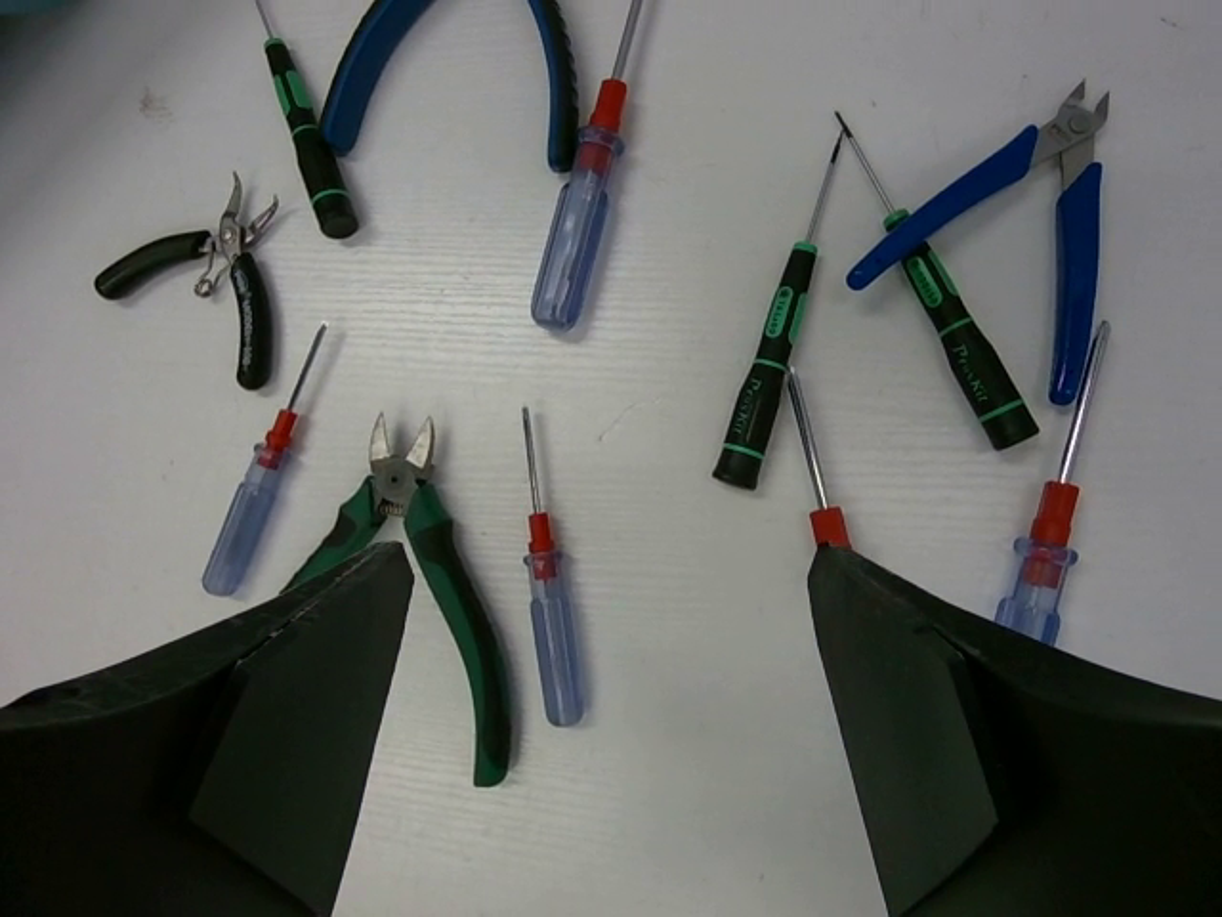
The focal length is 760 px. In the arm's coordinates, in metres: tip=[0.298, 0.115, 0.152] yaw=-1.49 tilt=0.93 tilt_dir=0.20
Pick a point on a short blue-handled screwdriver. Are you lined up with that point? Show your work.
Short blue-handled screwdriver: at (558, 650)
Going straight down, the gripper lands at: (676, 533)
Error right in the image ≈ -0.046 m
Error up in the image ≈ -0.045 m
Image right, in the arm's axes = (cos(yaw), sin(yaw)) = (cos(-1.49), sin(-1.49)) = (0.081, -0.997)
Image up, in the arm's axes = (-sin(yaw), cos(yaw)) = (0.997, 0.081)
Move = error right × image right + error up × image up = -0.046 × (0.081, -0.997) + (-0.045) × (0.997, 0.081) = (-0.049, 0.042) m
New position = tip + move = (0.298, 0.115) + (-0.049, 0.042) = (0.249, 0.157) m
Length of the move = √((-0.049)² + 0.042²) = 0.065 m
Lined up (within 0.02 m)? 0.065 ≥ 0.02, so no
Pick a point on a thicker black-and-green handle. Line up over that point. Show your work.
Thicker black-and-green handle: at (757, 405)
Going straight down, the gripper lands at: (676, 533)
Error right in the image ≈ 0.032 m
Error up in the image ≈ 0.048 m
Image right, in the arm's axes = (cos(yaw), sin(yaw)) = (cos(-1.49), sin(-1.49)) = (0.081, -0.997)
Image up, in the arm's axes = (-sin(yaw), cos(yaw)) = (0.997, 0.081)
Move = error right × image right + error up × image up = 0.032 × (0.081, -0.997) + 0.048 × (0.997, 0.081) = (0.050, -0.028) m
New position = tip + move = (0.298, 0.115) + (0.050, -0.028) = (0.348, 0.087) m
Length of the move = √(0.050² + (-0.028)²) = 0.057 m
Already lined up (within 0.02 m)? 0.057 ≥ 0.02, so no
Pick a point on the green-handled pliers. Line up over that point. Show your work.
Green-handled pliers: at (396, 488)
Going straight down, the gripper lands at: (676, 533)
Error right in the image ≈ -0.112 m
Error up in the image ≈ 0.019 m
Image right, in the arm's axes = (cos(yaw), sin(yaw)) = (cos(-1.49), sin(-1.49)) = (0.081, -0.997)
Image up, in the arm's axes = (-sin(yaw), cos(yaw)) = (0.997, 0.081)
Move = error right × image right + error up × image up = -0.112 × (0.081, -0.997) + 0.019 × (0.997, 0.081) = (0.010, 0.113) m
New position = tip + move = (0.298, 0.115) + (0.010, 0.113) = (0.308, 0.228) m
Length of the move = √(0.010² + 0.113²) = 0.113 m
Already lined up (within 0.02 m)? 0.113 ≥ 0.02, so no
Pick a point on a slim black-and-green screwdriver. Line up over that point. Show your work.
Slim black-and-green screwdriver: at (995, 400)
Going straight down, the gripper lands at: (676, 533)
Error right in the image ≈ 0.116 m
Error up in the image ≈ 0.047 m
Image right, in the arm's axes = (cos(yaw), sin(yaw)) = (cos(-1.49), sin(-1.49)) = (0.081, -0.997)
Image up, in the arm's axes = (-sin(yaw), cos(yaw)) = (0.997, 0.081)
Move = error right × image right + error up × image up = 0.116 × (0.081, -0.997) + 0.047 × (0.997, 0.081) = (0.056, -0.112) m
New position = tip + move = (0.298, 0.115) + (0.056, -0.112) = (0.354, 0.003) m
Length of the move = √(0.056² + (-0.112)²) = 0.125 m
Already lined up (within 0.02 m)? 0.125 ≥ 0.02, so no
